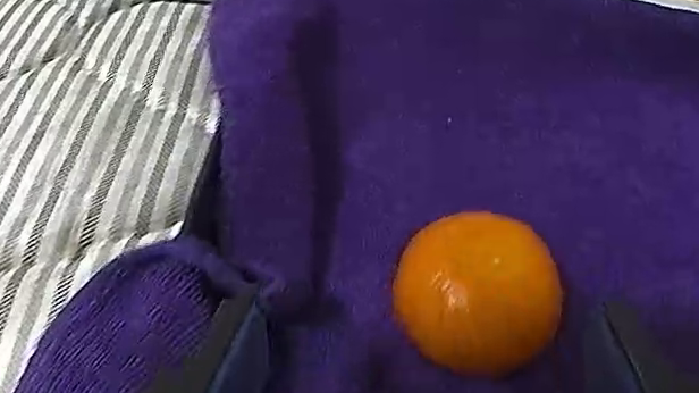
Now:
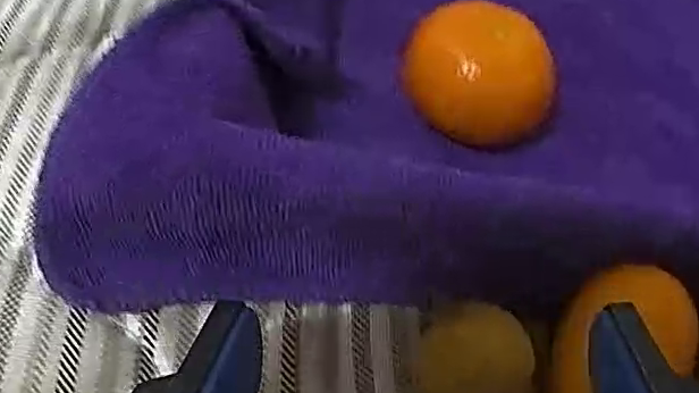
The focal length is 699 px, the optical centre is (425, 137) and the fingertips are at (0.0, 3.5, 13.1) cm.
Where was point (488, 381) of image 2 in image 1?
out of view
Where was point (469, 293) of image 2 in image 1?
out of view
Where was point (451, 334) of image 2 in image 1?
out of view
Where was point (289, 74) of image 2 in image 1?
[266, 309]
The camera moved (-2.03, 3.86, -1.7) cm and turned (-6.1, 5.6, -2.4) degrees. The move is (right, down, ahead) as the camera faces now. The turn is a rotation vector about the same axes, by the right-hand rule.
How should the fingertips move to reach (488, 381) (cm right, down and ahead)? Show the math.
Match in image 1: out of view, so can't triangulate
Depth ≈ 13.1 cm
Right of the camera ≈ 1.2 cm
Down from the camera ≈ 4.8 cm
Offset = (right, down, depth) - fingertips = (1.2, 4.8, 13.1) - (0.0, 3.5, 13.1) = (1.2, 1.3, 0.0) cm
Would the fingertips close on that exact spot? maybe
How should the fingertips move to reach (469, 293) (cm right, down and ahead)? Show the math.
Match in image 1: out of view, so can't triangulate
Depth ≈ 15.5 cm
Right of the camera = (x - centre x) × depth / focal length = (469 - 425) × 15.5 / 699 = 1.0 cm
Down from the camera = (y - centre y) × depth / focal length = (293 - 137) × 15.5 / 699 = 3.5 cm
Offset = (right, down, depth) - fingertips = (1.0, 3.5, 15.5) - (0.0, 3.5, 13.1) = (1.0, 0.0, 2.4) cm
Would the fingertips close on that exact spot? no
